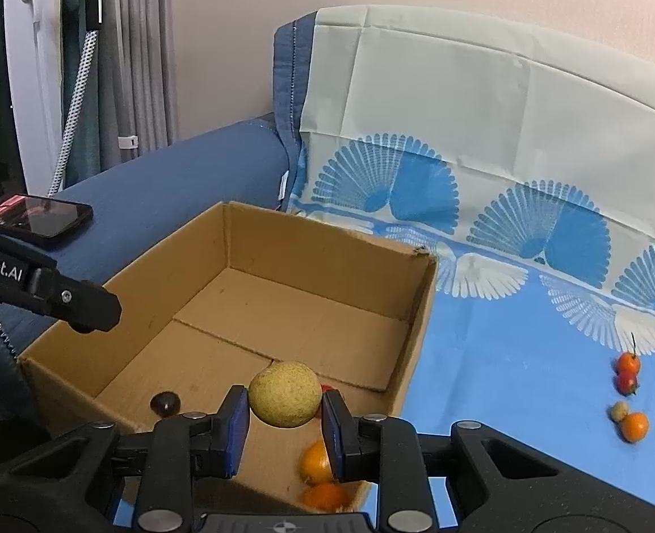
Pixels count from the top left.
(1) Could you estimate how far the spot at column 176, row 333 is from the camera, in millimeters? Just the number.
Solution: 456
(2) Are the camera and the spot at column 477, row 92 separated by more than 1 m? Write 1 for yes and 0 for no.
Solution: 0
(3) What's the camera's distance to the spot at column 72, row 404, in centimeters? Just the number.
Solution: 25.5
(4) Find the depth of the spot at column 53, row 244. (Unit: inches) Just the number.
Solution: 14.2
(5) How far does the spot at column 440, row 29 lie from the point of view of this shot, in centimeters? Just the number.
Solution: 63.8
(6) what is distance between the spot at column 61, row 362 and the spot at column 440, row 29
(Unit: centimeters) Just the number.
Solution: 73.2
